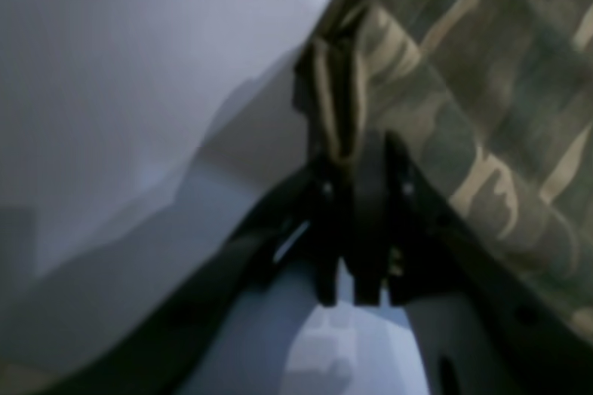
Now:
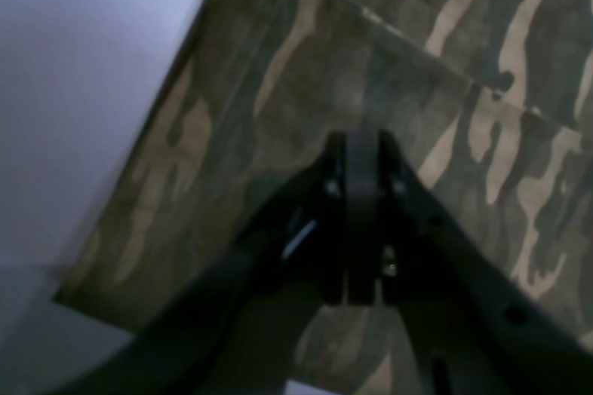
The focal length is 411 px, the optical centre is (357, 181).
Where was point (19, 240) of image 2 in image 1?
[37, 108]
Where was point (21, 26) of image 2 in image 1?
out of view
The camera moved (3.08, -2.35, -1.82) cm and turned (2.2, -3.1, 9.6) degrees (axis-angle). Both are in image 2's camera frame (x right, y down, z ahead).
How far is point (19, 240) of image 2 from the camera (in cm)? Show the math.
Same point in image 1: (37, 108)
Lens distortion: small
With the camera's turn undone = (37, 108) rotated by (-2.2, 3.1, -9.6) degrees = (66, 177)
Disparity in y = 177 - 240 = -63 px
Pixels from centre = 177 - 181 = -4 px
Depth = (focal length * move down - pixels from centre * move ahead) / disparity = (411 * (-2.35) - (-4) * (-1.82)) / (-63) = (-965.85 - 7.28) / (-63) = -973.13 / (-63) = 15.4 cm
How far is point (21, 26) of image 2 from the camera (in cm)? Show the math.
Same point in image 1: out of view, so can't triangulate
Estimated depth ~ 15.8 cm
